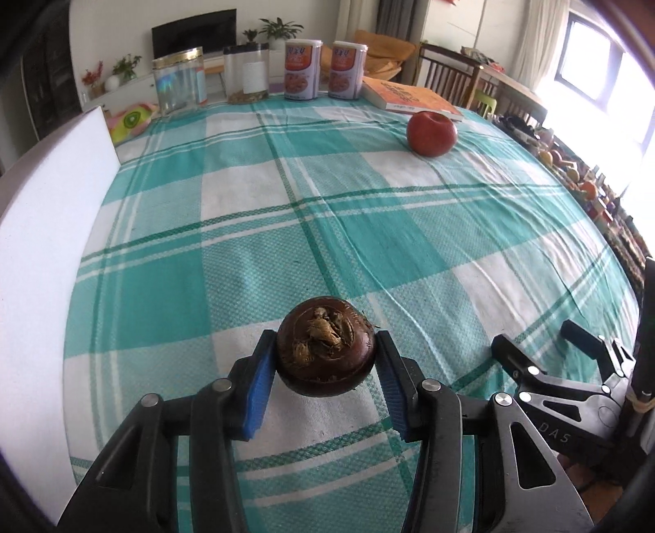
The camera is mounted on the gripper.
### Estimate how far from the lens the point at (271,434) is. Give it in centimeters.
10.9cm or so.

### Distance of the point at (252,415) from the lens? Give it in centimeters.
Looks like 6.5cm.

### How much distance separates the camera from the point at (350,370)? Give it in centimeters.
Depth: 9.5cm.

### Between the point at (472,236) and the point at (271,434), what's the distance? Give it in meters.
That's roughly 0.229m.

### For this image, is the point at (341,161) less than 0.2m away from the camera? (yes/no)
No.

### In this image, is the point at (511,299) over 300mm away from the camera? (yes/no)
No.

